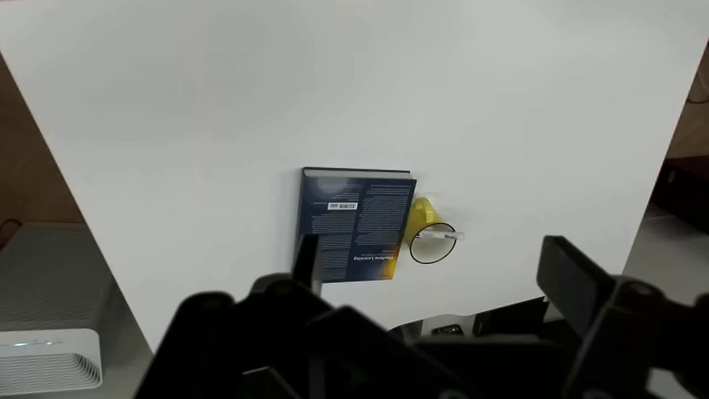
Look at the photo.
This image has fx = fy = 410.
Of the pair the yellow mug @ (412,228) and pixel (3,111), the one farther out is pixel (3,111).
Of the pair pixel (435,272) and pixel (69,75), the one farther out is pixel (435,272).
Of the pair pixel (68,39) and pixel (622,24), the one farther out is pixel (622,24).
From where the picture was taken, pixel (149,211) is about 0.687 m away.
Relative to the camera, pixel (473,114) sits at a depth of 0.757 m.
A straight line from pixel (622,24) to the yellow mug @ (412,228) would be 0.531 m long.
The estimated distance from pixel (473,114) to pixel (69,75) is 0.642 m.
Taking depth into account, pixel (3,111) and pixel (68,39) are 1.190 m apart.
